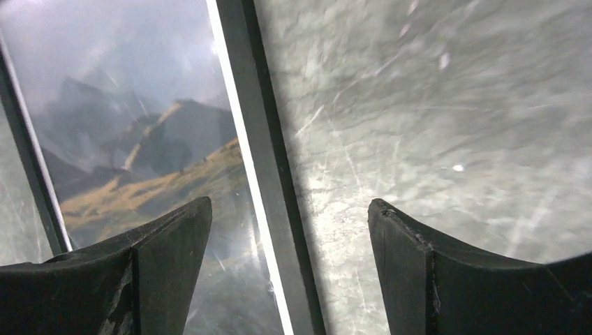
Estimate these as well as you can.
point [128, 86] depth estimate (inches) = 11.3
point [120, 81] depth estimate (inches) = 11.4
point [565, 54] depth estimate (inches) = 6.4
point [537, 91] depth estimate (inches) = 6.7
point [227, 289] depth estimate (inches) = 11.4
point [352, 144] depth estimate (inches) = 8.6
